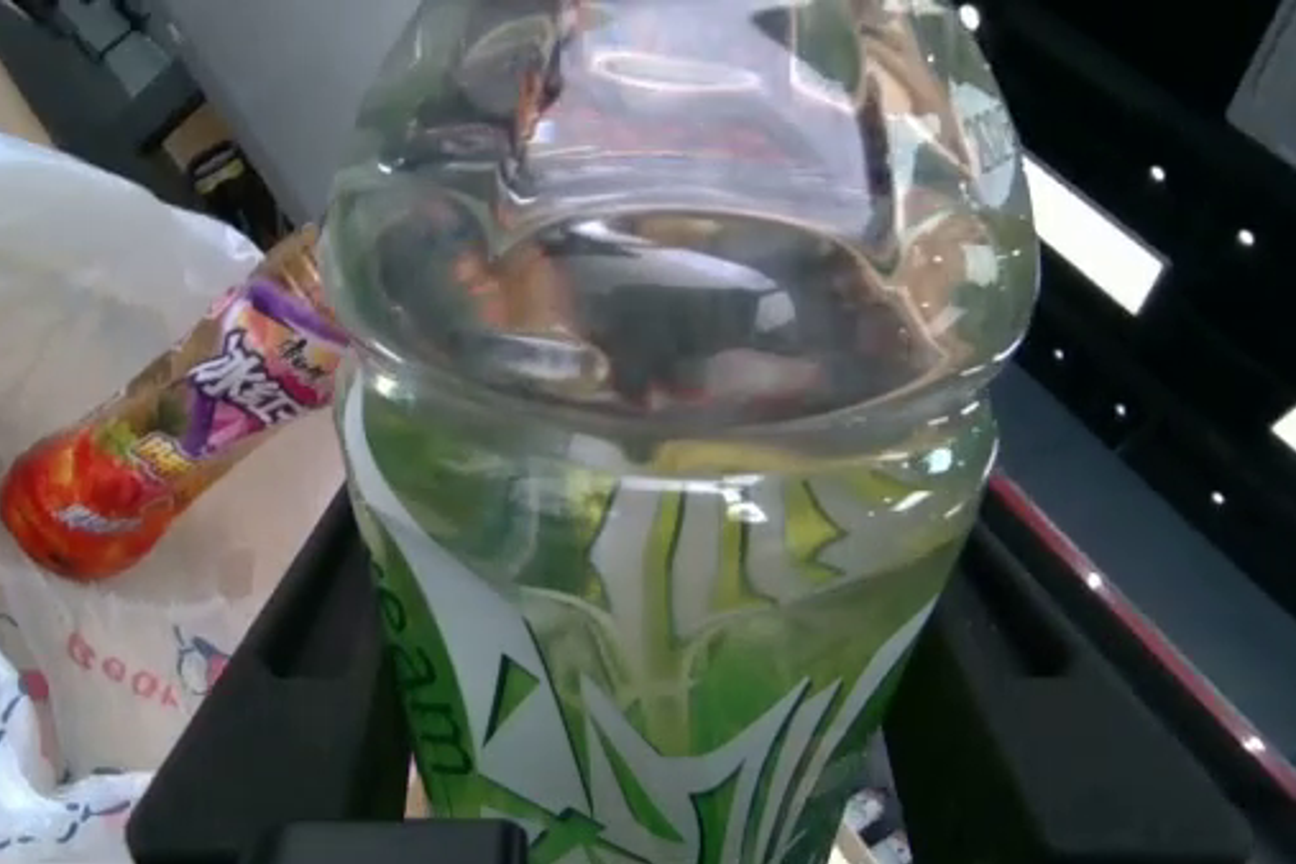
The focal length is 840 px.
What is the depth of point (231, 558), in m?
0.454
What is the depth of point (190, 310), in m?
0.398
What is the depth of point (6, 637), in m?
0.319
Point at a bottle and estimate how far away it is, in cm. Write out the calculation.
Position in the image: (106, 481)
Edge pixels: (148, 366), (231, 467)
Apparent span = √((231 - 148)² + (467 - 366)²) = 131 px
Physical span ≈ 5.5 cm
Depth = focal length · physical span / apparent span = 840 · 5.5 / 131 = 35.3 cm
